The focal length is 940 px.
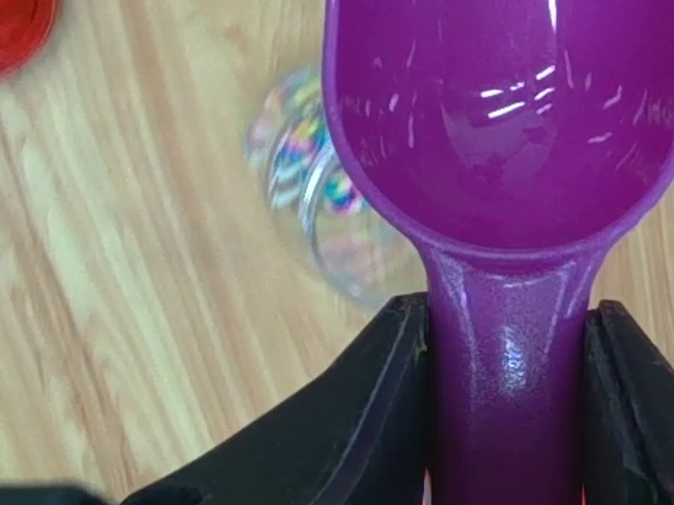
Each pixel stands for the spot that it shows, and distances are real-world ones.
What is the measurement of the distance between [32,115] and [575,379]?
0.954 feet

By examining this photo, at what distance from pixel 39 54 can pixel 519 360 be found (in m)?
0.285

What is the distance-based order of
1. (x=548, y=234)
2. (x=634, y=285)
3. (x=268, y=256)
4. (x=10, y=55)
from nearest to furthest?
1. (x=548, y=234)
2. (x=10, y=55)
3. (x=268, y=256)
4. (x=634, y=285)

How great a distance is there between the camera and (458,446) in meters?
0.130

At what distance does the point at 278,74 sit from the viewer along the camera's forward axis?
383mm

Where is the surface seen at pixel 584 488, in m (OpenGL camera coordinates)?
(0.030, -0.029, -0.113)

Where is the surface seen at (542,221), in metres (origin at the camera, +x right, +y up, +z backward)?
(0.029, 0.004, -0.130)

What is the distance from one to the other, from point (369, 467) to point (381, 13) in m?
0.074

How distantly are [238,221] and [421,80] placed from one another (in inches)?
10.54

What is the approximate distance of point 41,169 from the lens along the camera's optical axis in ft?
1.237

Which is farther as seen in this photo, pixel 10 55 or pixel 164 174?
pixel 164 174

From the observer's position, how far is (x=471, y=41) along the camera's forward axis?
0.435 ft

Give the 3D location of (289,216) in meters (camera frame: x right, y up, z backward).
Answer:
(-0.018, 0.015, -0.402)

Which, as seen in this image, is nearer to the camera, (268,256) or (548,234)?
(548,234)

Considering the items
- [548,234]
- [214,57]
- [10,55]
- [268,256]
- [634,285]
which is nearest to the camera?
[548,234]

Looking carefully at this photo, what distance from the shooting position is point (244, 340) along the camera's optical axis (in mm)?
415

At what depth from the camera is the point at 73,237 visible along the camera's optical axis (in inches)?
15.25

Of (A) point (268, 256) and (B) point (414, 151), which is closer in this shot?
(B) point (414, 151)

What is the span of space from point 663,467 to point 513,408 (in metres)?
0.050

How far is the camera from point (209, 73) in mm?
377

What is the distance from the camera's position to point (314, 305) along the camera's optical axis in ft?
1.368

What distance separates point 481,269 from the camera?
12.7 cm

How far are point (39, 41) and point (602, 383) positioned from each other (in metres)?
0.296
